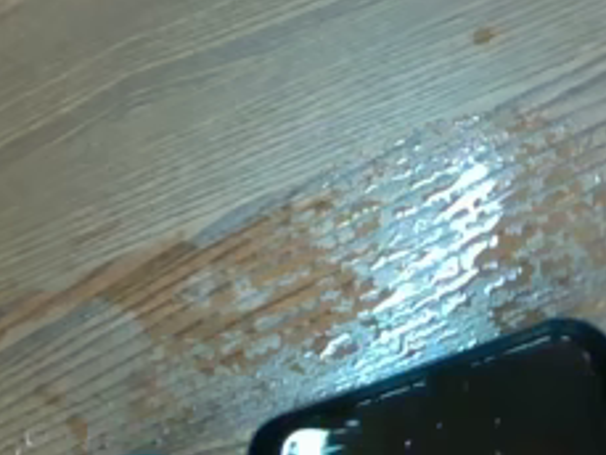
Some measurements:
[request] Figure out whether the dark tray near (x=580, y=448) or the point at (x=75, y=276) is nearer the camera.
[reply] It's the dark tray near (x=580, y=448).
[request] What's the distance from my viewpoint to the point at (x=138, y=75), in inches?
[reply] Close to 20.4 in.
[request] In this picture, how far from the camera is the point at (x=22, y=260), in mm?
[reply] Roughly 515 mm from the viewpoint.
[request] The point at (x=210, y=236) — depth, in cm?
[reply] Maybe 49.4 cm.
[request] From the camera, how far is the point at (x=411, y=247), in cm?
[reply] Looks like 47.1 cm.
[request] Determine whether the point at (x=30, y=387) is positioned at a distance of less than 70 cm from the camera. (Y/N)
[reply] Y
